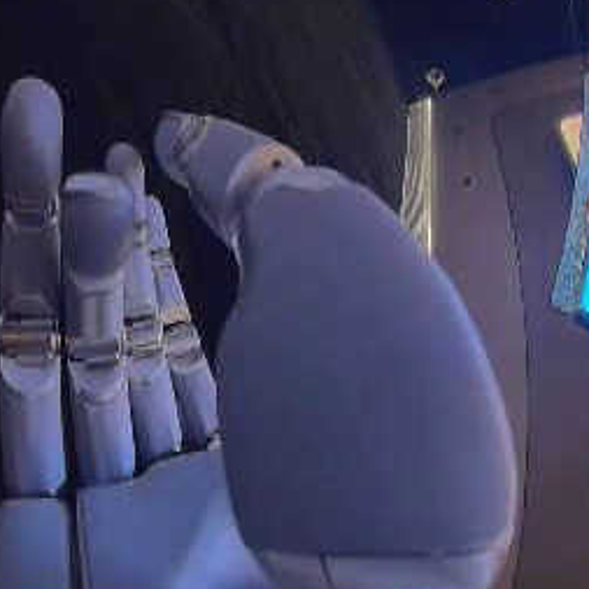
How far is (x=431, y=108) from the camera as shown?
2502 mm

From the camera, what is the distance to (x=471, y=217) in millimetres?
1855

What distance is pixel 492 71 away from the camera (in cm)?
221.7

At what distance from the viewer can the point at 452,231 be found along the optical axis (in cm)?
189.9

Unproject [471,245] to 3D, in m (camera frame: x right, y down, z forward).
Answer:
(1.092, -0.218, 1.781)

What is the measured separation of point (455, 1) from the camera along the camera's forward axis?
1908mm

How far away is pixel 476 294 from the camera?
5.387ft

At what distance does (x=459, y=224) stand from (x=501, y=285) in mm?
456

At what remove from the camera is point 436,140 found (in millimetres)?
2317

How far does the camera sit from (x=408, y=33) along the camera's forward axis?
2.207 meters

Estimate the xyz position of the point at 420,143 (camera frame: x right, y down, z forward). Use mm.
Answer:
(1081, -980, 2424)

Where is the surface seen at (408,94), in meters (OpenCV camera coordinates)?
(1.126, -1.467, 2.648)

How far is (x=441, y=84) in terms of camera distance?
2470mm
